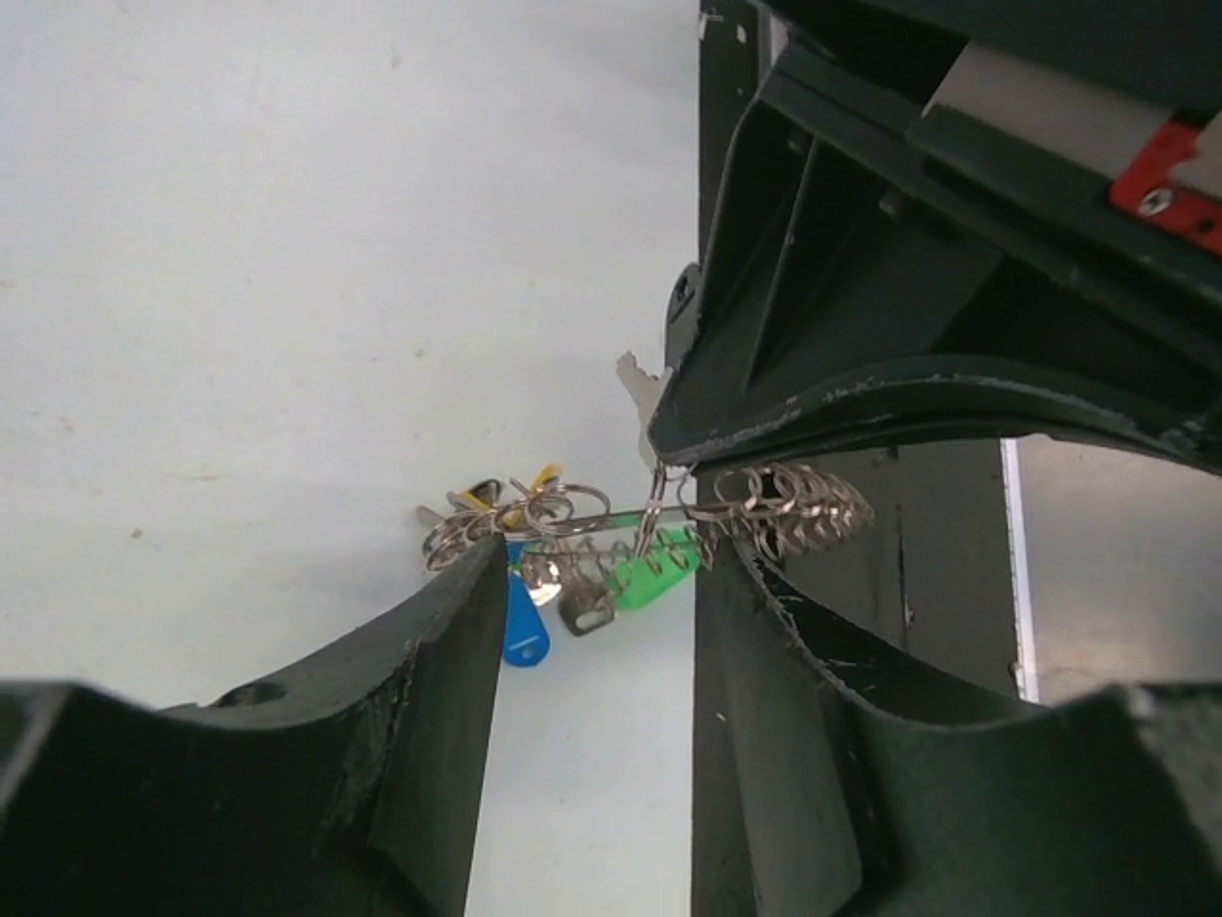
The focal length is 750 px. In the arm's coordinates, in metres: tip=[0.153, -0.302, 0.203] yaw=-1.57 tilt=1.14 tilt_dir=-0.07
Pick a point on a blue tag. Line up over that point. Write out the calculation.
Blue tag: pixel (526, 621)
Where the gripper would land: (557, 610)
Offset right in the image ≈ -0.014 m
Offset up in the image ≈ -0.005 m
Image right, in the arm's axes = (cos(yaw), sin(yaw)) = (cos(-1.57), sin(-1.57)) = (0.001, -1.000)
Image up, in the arm's axes = (-sin(yaw), cos(yaw)) = (1.000, 0.001)
Move = offset right · image right + offset up · image up = -0.014 · (0.001, -1.000) + (-0.005) · (1.000, 0.001) = (-0.005, 0.014) m
New position = tip + move = (0.153, -0.302) + (-0.005, 0.014) = (0.148, -0.288) m
Length of the move = √((-0.005)² + 0.014²) = 0.015 m
Lined up to begin with (within 0.02 m)? 0.015 < 0.02, so yes
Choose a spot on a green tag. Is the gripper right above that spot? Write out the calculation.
Green tag: pixel (650, 568)
Where the gripper would land: (557, 610)
Offset right in the image ≈ 0.042 m
Offset up in the image ≈ 0.019 m
Image right, in the arm's axes = (cos(yaw), sin(yaw)) = (cos(-1.57), sin(-1.57)) = (0.001, -1.000)
Image up, in the arm's axes = (-sin(yaw), cos(yaw)) = (1.000, 0.001)
Move = offset right · image right + offset up · image up = 0.042 · (0.001, -1.000) + 0.019 · (1.000, 0.001) = (0.019, -0.042) m
New position = tip + move = (0.153, -0.302) + (0.019, -0.042) = (0.172, -0.344) m
Length of the move = √(0.019² + (-0.042)²) = 0.046 m
Lined up (within 0.02 m)? 0.046 ≥ 0.02, so no
